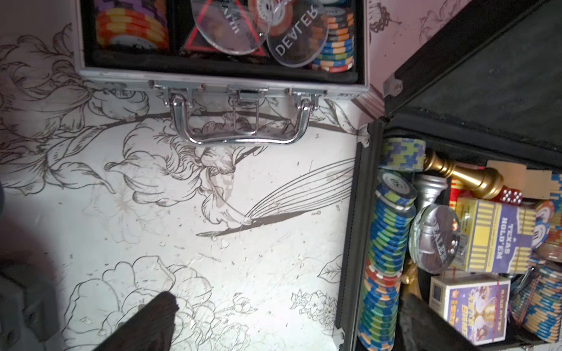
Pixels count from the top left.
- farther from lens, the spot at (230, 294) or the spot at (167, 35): spot at (230, 294)
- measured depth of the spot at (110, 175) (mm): 176
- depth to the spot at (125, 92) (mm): 176
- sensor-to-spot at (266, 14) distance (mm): 182
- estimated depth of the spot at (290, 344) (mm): 217
